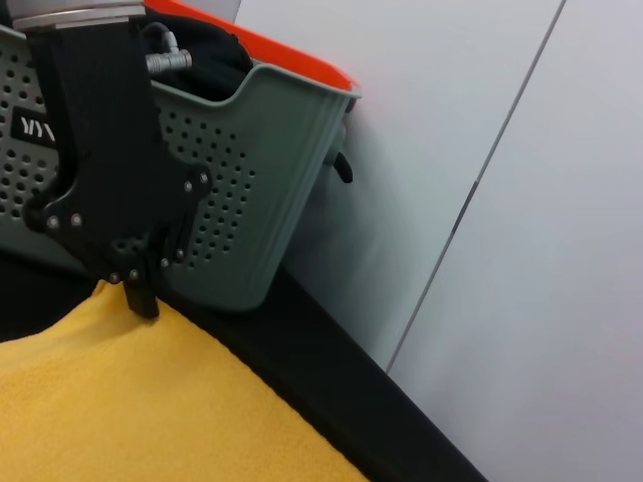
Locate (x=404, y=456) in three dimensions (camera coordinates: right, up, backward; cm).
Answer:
(5.3, -14.8, -42.6)

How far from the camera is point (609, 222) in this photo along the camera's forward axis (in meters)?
0.42

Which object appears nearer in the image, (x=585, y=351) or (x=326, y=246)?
(x=585, y=351)

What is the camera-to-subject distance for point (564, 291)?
0.44 m

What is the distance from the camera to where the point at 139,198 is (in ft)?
1.02

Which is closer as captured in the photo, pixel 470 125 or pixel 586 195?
pixel 586 195

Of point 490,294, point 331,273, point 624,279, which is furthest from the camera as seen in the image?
point 331,273

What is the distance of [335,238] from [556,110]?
255mm

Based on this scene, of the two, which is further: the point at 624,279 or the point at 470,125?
the point at 470,125

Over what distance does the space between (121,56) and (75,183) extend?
63 mm

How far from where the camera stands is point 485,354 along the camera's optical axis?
0.49 meters

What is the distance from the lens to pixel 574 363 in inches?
17.08

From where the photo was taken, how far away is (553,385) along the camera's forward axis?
445 mm

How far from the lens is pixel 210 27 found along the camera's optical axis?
0.44 metres

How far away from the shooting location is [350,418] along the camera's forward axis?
17.26 inches

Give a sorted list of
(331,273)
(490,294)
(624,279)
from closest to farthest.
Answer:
(624,279) < (490,294) < (331,273)

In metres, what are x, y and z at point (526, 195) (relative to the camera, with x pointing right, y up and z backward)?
(0.152, 0.037, -0.468)

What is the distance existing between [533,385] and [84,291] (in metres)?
0.34

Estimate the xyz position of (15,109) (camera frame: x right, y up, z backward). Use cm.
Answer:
(-20.1, 8.6, -39.4)

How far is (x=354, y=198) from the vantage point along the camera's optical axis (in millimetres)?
609

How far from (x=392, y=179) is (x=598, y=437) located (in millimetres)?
276

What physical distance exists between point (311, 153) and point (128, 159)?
162 millimetres

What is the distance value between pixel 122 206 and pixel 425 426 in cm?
29.0
